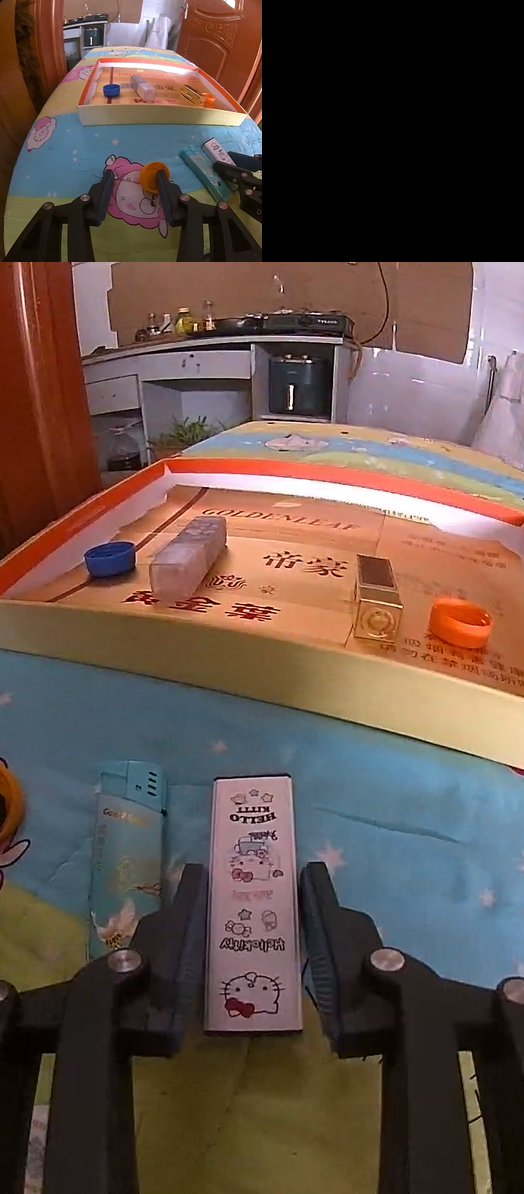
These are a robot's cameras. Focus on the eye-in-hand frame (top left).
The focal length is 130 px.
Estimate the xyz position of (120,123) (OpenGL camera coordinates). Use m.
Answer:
(-0.014, 0.010, -0.173)

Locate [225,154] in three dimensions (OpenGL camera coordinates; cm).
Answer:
(12.5, -3.0, -13.6)

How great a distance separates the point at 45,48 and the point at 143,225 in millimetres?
352

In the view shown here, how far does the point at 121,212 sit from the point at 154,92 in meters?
0.171

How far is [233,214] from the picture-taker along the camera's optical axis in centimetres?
4.6

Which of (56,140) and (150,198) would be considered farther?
(56,140)

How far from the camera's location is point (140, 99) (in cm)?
20.7

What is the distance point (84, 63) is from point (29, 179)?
391mm

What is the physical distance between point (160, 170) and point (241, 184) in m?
0.086

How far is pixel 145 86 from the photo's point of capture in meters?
0.202

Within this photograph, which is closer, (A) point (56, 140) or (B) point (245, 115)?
(A) point (56, 140)

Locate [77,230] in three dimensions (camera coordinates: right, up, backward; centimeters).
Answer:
(-2.8, -4.9, -4.6)

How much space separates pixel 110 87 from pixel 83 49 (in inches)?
70.66

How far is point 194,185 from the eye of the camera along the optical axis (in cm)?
11.9

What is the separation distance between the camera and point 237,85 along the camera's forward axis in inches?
20.09

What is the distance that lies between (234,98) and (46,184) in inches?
33.51

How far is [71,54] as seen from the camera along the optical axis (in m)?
1.541

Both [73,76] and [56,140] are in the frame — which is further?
[73,76]

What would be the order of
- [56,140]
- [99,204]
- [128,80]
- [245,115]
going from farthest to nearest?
[128,80] > [245,115] > [56,140] > [99,204]

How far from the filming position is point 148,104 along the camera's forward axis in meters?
0.154

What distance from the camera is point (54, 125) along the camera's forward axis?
0.167 m

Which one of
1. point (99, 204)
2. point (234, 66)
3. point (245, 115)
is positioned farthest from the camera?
point (234, 66)

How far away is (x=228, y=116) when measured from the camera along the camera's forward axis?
0.588 feet
